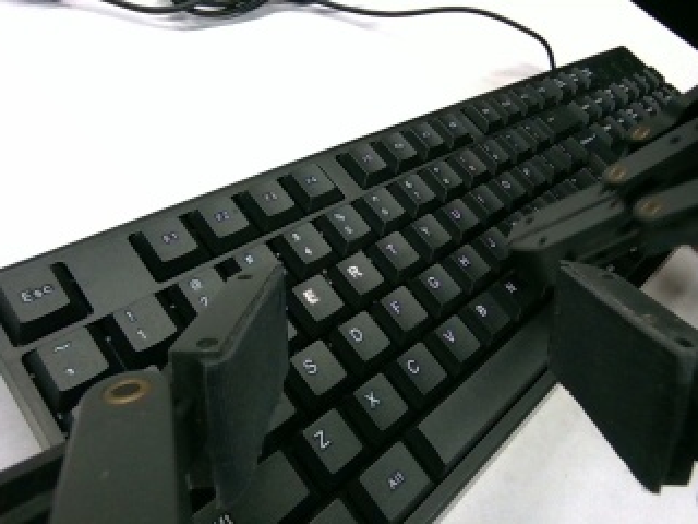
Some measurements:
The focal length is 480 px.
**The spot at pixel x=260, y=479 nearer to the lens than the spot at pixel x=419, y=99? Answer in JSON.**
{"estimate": true}

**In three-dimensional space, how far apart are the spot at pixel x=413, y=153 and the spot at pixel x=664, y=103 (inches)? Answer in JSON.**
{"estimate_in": 9.1}

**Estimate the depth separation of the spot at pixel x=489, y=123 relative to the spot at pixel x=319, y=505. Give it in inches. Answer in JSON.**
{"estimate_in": 4.3}

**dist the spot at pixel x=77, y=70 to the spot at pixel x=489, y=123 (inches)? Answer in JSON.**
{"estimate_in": 7.5}

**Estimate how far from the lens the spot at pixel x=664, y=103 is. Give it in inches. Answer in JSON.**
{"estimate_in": 12.4}

